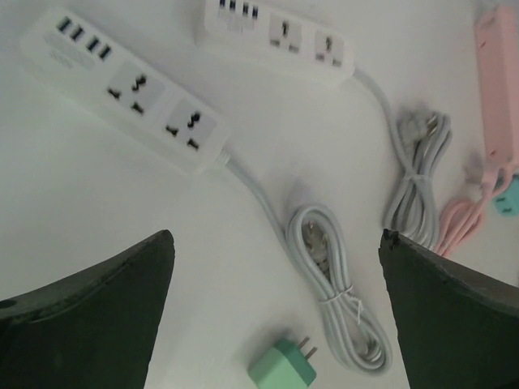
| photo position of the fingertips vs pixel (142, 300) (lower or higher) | higher |
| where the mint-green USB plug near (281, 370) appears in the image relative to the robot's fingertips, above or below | below |
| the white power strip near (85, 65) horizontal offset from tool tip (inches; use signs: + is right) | -5.7 |
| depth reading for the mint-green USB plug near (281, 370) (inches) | 11.4 |
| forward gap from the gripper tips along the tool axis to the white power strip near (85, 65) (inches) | 6.4 |
